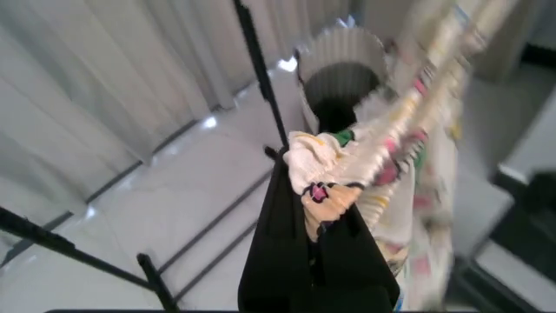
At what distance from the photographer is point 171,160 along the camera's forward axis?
1.501 m

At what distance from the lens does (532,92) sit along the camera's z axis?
1.241 m

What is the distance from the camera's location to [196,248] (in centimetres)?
115.0

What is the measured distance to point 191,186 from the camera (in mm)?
1359

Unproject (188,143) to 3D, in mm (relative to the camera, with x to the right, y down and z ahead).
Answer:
(-485, -86, 1554)

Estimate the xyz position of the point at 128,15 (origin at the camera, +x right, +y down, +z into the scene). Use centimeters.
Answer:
(-61.8, -59.8, 115.3)

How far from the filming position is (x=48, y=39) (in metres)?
1.033

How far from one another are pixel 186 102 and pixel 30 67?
26.00 inches

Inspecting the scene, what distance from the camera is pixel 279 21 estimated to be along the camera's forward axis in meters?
1.599

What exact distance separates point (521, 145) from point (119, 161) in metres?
1.696

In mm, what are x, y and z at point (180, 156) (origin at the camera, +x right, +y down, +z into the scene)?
(-516, -13, 1505)

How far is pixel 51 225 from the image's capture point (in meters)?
1.352

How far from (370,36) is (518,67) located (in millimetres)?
896

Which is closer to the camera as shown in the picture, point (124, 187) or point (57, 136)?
point (57, 136)

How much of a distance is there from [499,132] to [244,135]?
3.793ft

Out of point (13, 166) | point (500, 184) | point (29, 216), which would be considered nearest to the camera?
point (500, 184)

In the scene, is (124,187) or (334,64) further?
(124,187)

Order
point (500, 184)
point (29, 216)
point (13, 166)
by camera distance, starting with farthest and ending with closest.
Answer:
point (29, 216), point (13, 166), point (500, 184)

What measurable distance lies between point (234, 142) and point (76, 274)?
922 mm

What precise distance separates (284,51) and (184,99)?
685mm

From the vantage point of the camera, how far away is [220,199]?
127.7 cm

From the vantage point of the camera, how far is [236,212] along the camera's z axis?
47.73 inches

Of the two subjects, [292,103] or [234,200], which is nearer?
[234,200]
